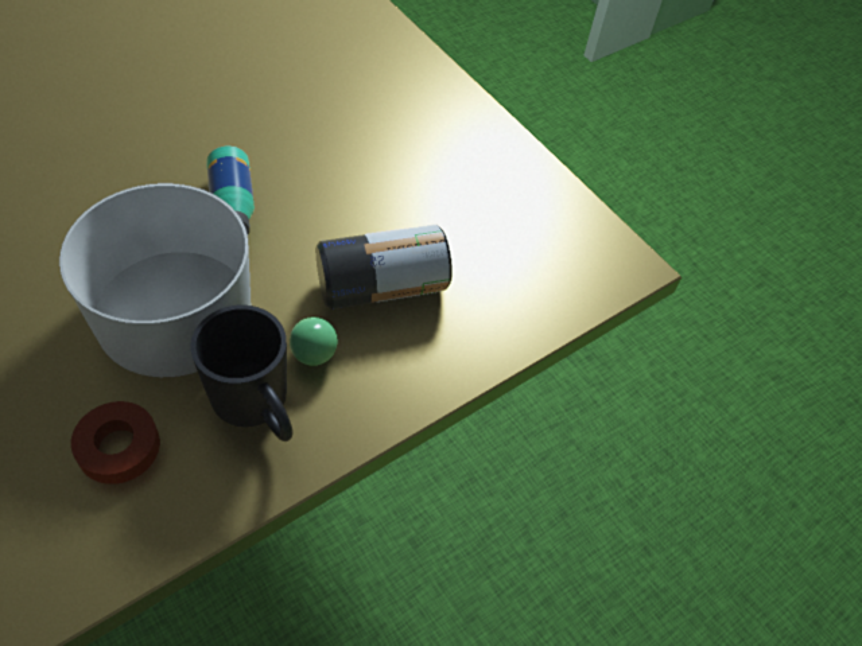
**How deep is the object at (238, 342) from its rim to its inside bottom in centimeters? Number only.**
7.8

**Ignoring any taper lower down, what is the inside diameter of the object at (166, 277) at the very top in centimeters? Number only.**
15.1

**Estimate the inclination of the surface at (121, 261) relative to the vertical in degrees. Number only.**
5

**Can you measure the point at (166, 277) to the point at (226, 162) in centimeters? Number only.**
13.7

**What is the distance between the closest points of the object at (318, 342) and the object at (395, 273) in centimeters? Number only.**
1.9

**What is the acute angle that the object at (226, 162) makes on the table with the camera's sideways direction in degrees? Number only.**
78

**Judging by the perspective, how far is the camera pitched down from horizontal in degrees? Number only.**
54

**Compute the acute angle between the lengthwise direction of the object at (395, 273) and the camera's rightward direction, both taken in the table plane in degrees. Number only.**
15

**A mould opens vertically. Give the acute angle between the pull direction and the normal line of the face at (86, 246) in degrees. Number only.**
86

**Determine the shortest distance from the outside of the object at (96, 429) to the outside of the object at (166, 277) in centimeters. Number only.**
3.7

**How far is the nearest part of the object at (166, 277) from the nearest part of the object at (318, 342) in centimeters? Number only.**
4.6

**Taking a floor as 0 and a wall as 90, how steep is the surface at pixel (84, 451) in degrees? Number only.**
0

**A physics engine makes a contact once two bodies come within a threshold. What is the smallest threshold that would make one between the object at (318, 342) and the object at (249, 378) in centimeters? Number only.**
1.4

